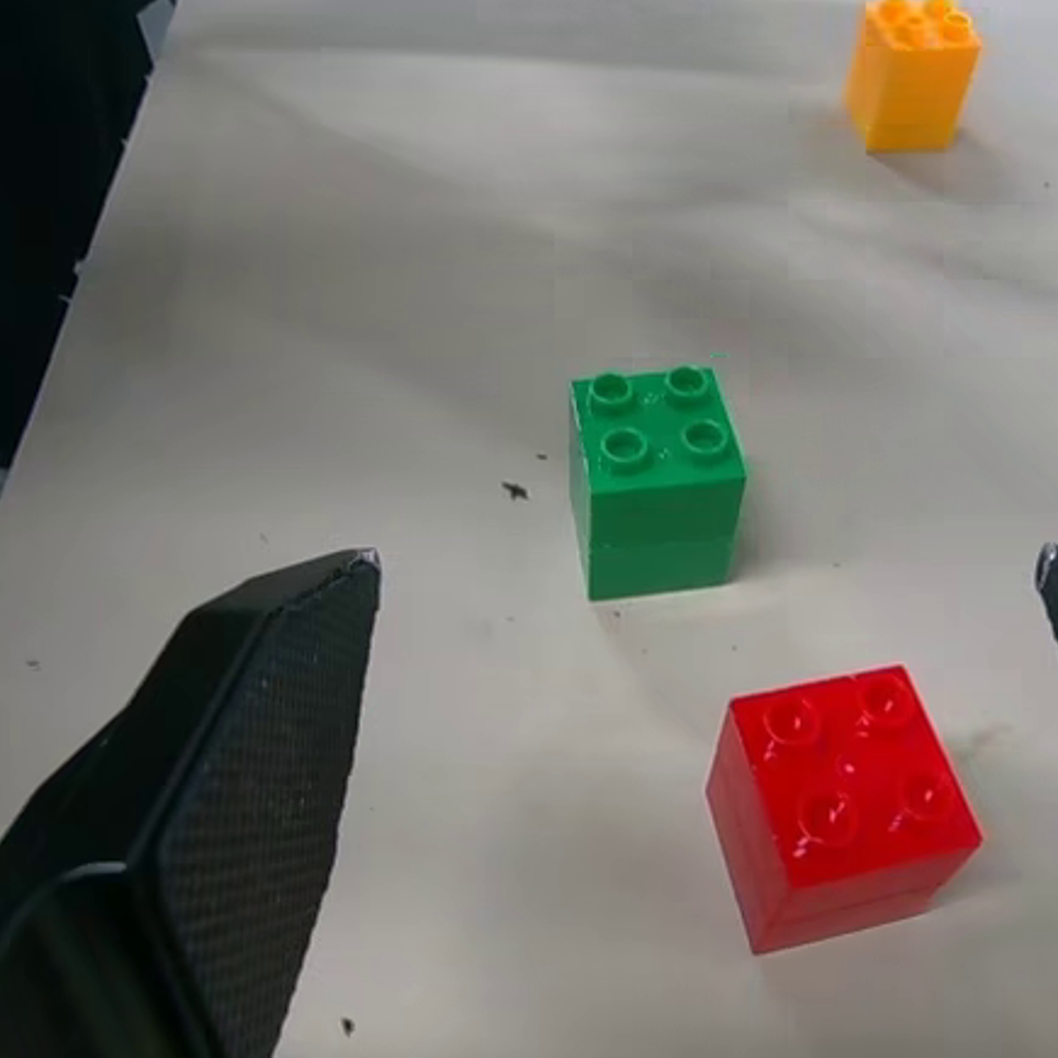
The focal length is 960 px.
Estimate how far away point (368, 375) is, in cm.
23.5
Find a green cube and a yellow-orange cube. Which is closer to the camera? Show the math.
Green cube: at (660, 485), depth: about 17.5 cm
Yellow-orange cube: at (915, 64), depth: about 29.0 cm
Comparison: 17.5 < 29.0
Answer: green cube
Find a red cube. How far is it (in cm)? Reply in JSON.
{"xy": [842, 803], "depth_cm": 13.7}
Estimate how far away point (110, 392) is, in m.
0.23
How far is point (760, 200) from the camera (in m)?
0.29
